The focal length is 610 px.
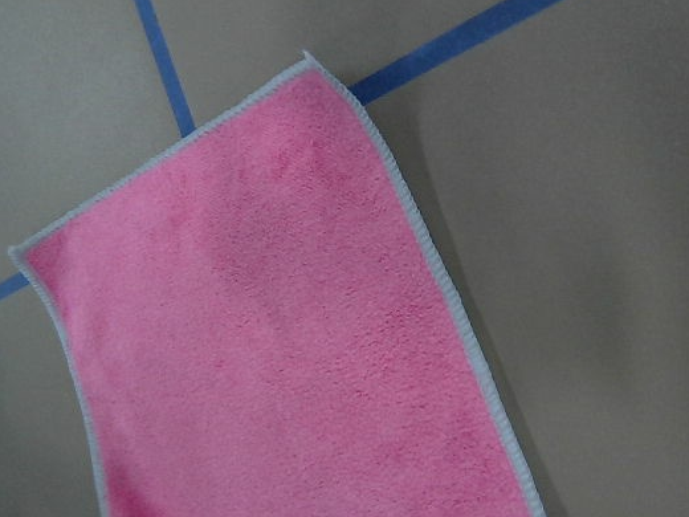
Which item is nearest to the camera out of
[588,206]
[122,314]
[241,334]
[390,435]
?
[588,206]

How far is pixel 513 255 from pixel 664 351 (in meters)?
0.060

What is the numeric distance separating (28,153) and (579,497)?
13.73 inches

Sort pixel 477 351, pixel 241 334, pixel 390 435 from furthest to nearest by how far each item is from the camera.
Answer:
pixel 241 334, pixel 390 435, pixel 477 351

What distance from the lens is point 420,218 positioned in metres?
0.244

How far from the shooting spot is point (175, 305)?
1.045 feet

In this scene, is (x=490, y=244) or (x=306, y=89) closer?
(x=490, y=244)

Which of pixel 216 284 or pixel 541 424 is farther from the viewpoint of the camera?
pixel 216 284

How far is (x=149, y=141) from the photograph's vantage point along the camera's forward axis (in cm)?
31.7

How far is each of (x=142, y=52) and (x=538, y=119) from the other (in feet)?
0.670

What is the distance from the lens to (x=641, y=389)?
0.214 meters

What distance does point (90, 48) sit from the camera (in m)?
0.332

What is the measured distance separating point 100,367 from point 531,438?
0.249 meters

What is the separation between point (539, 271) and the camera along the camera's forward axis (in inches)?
8.95

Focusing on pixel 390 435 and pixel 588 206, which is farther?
pixel 390 435

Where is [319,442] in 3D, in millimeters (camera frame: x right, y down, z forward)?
(-11, 84, 278)

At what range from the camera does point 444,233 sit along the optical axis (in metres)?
0.244

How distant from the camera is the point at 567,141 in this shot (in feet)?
0.712

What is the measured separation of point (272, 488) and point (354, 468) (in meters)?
0.050

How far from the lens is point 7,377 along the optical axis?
40.9 centimetres

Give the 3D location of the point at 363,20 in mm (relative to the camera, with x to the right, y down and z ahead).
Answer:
(8, -97, 250)

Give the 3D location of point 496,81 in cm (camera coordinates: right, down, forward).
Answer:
(5.6, -6.5, 22.7)
